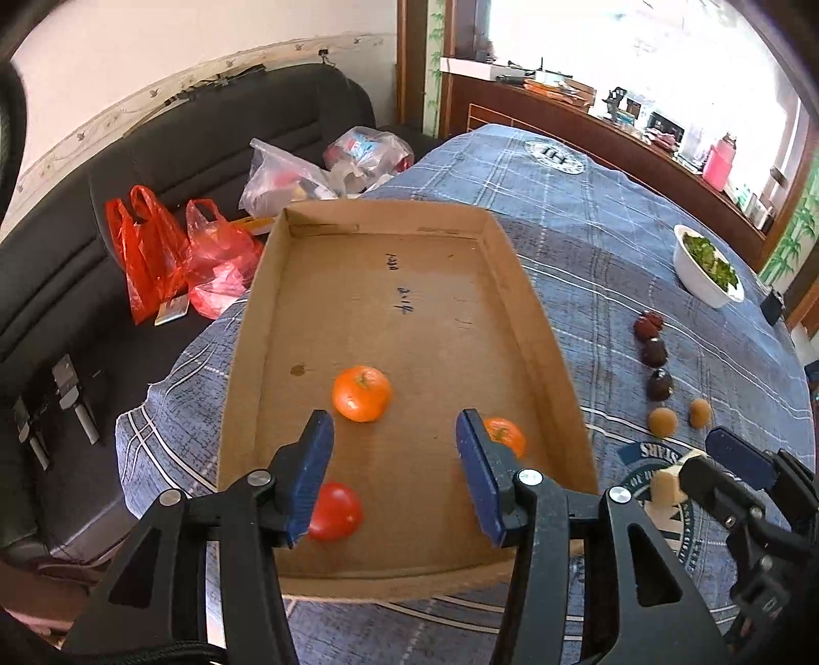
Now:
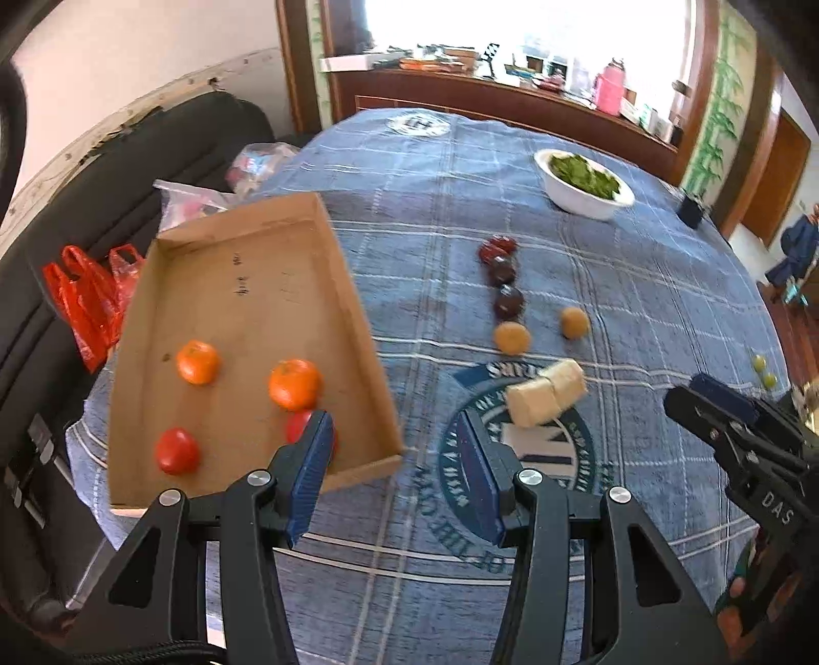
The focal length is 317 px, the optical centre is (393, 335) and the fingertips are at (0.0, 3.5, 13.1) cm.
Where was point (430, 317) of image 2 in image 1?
[600, 387]
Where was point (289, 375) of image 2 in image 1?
[502, 441]
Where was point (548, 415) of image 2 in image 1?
[679, 499]
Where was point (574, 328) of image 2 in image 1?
[700, 419]
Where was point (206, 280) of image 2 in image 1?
[347, 278]
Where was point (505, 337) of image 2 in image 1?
[661, 421]
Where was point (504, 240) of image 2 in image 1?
[656, 317]
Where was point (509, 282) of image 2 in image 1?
[662, 365]
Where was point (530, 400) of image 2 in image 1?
[670, 484]
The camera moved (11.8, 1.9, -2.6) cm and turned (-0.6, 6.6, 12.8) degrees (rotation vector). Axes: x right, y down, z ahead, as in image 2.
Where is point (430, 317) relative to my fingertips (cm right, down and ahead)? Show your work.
Match in image 1: (600, 387)
Lens distortion: too large to triangulate
Depth ≈ 26.1 cm
Right of the camera = (x - centre x) × depth / focal length = (430 - 393) × 26.1 / 317 = 3.0 cm
Down from the camera = (y - centre y) × depth / focal length = (317 - 335) × 26.1 / 317 = -1.5 cm
From the fingertips = (right, down, depth) - fingertips = (3.0, -1.5, 26.1) - (0.0, 3.5, 13.1) = (3.0, -5.0, 13.0) cm
Is that point where the fingertips would close? no
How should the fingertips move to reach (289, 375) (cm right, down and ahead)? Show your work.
Match in image 1: (502, 441)
Lens distortion: too large to triangulate
Depth ≈ 19.3 cm
Right of the camera ≈ -6.7 cm
Down from the camera ≈ 2.6 cm
From the fingertips = (right, down, depth) - fingertips = (-6.7, 2.6, 19.3) - (0.0, 3.5, 13.1) = (-6.7, -0.9, 6.2) cm
Is that point where the fingertips would close? no
